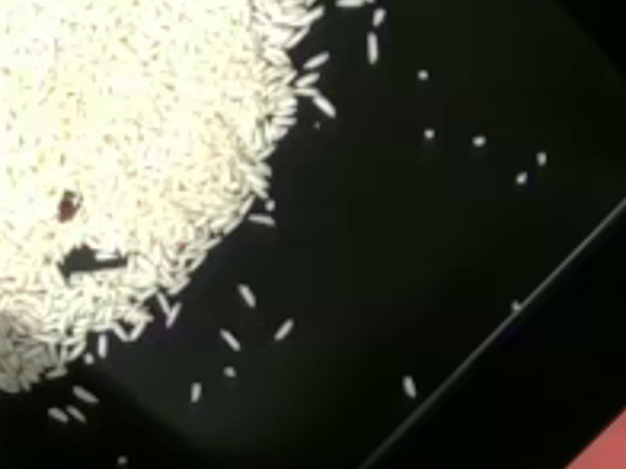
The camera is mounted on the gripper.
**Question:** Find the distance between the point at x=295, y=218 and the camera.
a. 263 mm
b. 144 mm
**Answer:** a. 263 mm

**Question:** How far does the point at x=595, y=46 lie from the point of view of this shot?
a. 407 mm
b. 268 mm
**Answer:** b. 268 mm

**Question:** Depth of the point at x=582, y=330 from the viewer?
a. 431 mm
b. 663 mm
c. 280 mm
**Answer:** c. 280 mm

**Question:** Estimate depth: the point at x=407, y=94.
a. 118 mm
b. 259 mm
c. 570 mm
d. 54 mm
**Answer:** b. 259 mm

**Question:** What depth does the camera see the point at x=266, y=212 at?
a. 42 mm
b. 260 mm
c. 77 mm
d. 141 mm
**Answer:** b. 260 mm

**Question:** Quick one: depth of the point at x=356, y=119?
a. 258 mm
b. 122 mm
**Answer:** a. 258 mm

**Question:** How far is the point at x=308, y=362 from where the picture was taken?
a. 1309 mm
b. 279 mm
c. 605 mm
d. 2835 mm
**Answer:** b. 279 mm

